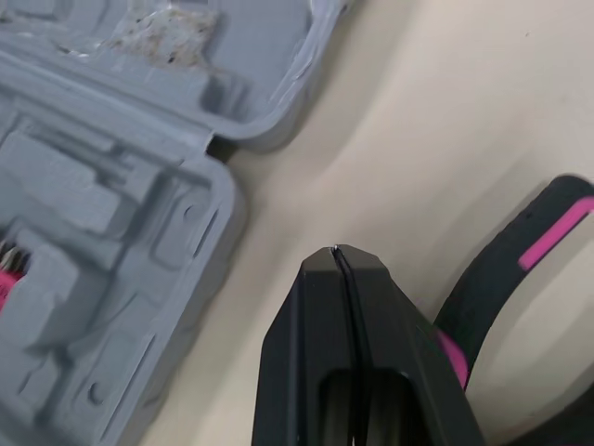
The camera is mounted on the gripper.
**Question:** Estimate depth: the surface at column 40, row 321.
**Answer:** 12.4cm

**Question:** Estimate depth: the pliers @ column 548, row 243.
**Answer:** 9.8cm

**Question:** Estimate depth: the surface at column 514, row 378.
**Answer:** 10.0cm

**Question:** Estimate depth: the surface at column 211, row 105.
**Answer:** 13.3cm

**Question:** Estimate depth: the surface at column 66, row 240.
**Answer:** 13.8cm

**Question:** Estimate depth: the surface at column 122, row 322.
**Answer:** 12.4cm

